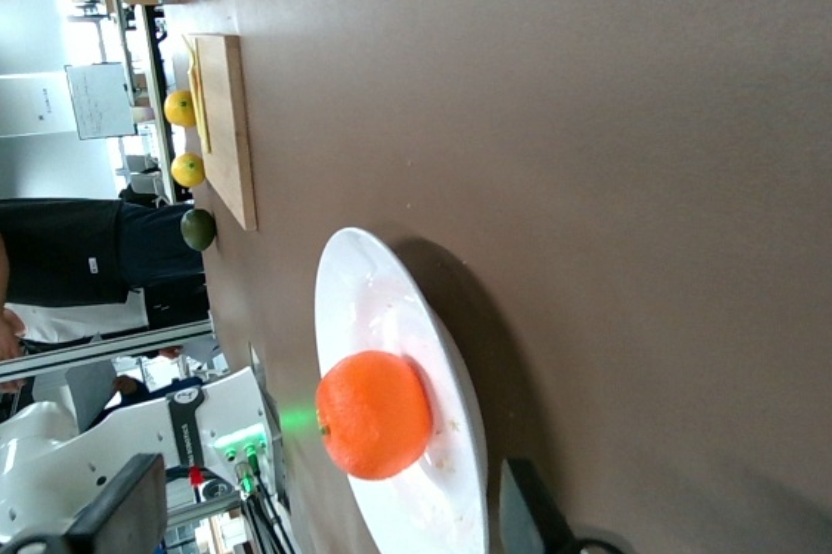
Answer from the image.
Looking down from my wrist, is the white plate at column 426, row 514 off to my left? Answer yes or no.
no
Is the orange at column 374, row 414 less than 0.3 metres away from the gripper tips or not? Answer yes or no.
yes
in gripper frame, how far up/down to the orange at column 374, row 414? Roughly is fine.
down: 0.04 metres
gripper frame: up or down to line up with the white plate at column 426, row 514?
down
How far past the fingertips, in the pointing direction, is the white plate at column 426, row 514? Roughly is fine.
0.17 metres
